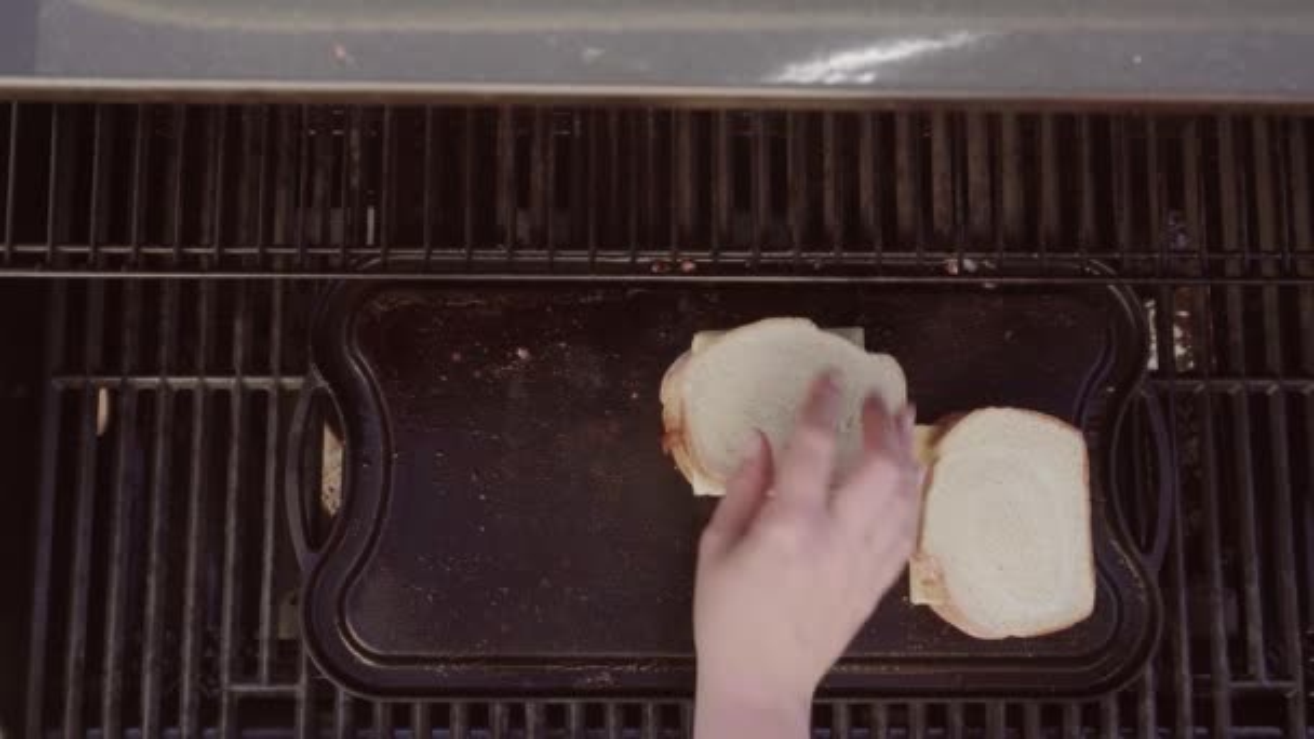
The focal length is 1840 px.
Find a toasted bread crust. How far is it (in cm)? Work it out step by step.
Location: (932, 571)
Edges: (964, 632), (1023, 409)
Apparent size = √((1023 − 964)² + (632 − 409)²) = 231 px
Actual size ≈ 13.1 cm
Distance = focal length × actual size ÷ apparent size = 1840 × 13.1 ÷ 231 = 104.3 cm
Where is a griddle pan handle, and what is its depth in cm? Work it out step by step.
Location: (299, 465)
Edges: (299, 562), (312, 370)
Apparent size = √((312 − 299)² + (562 − 370)²) = 192 px
Actual size ≈ 11.3 cm
Distance = focal length × actual size ÷ apparent size = 1840 × 11.3 ÷ 192 = 108.3 cm
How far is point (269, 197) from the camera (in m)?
1.114
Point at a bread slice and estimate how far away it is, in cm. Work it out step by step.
Location: (763, 394)
Edges: (662, 422), (891, 357)
Apparent size = √((891 − 662)² + (422 − 357)²) = 238 px
Actual size ≈ 13.4 cm
Distance = focal length × actual size ÷ apparent size = 1840 × 13.4 ÷ 238 = 103.6 cm
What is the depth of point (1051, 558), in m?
1.040
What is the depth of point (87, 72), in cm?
85.2
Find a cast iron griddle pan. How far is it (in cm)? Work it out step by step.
Location: (595, 498)
Edges: (297, 491), (1107, 465)
Apparent size = √((1107 − 297)² + (491 − 465)²) = 810 px
Actual size ≈ 47.3 cm
Distance = focal length × actual size ÷ apparent size = 1840 × 47.3 ÷ 810 = 107.4 cm
